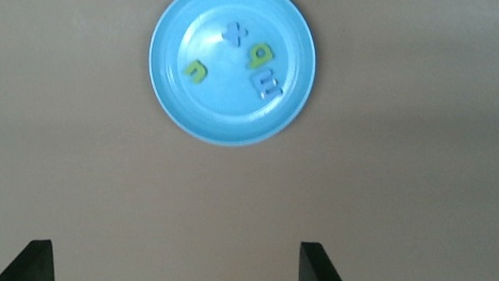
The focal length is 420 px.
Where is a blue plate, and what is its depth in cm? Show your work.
Position in the image: (210, 109)
Edges: (173, 2), (291, 120)
Apparent size = sqrt((291 - 173)**2 + (120 - 2)**2) = 167 px
Physical size ~ 20.1 cm
Depth = focal length * physical size / apparent size = 420 * 20.1 / 167 = 50.6 cm
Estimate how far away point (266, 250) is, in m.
0.56
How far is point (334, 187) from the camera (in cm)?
52.8
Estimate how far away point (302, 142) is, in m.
0.52
